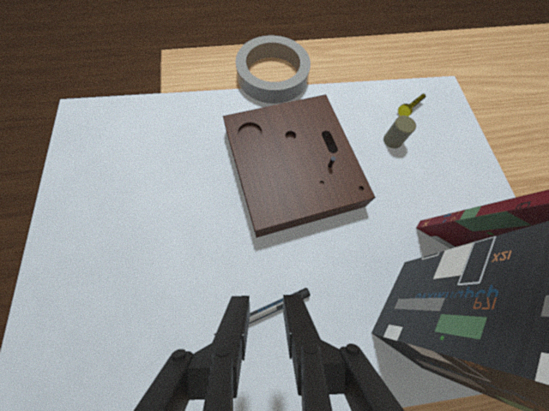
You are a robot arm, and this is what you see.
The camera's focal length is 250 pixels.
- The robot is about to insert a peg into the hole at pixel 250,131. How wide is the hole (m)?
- 0.029 m
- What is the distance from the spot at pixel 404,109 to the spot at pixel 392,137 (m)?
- 0.058 m
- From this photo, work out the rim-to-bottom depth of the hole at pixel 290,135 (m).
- 0.008 m
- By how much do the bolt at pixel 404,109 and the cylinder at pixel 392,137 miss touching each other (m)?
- 0.029 m
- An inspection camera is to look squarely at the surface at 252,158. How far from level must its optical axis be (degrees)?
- 90 degrees
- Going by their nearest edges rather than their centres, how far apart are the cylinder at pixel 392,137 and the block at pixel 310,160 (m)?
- 0.062 m
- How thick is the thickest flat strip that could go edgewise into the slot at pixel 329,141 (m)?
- 0.012 m
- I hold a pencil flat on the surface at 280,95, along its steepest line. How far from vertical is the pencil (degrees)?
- 0 degrees
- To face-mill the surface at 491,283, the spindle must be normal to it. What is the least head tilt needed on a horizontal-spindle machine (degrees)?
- 0 degrees
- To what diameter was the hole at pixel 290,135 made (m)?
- 0.014 m
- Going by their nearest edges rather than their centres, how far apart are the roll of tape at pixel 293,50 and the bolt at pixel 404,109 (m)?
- 0.132 m
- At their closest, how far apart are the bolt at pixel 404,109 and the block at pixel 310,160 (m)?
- 0.101 m
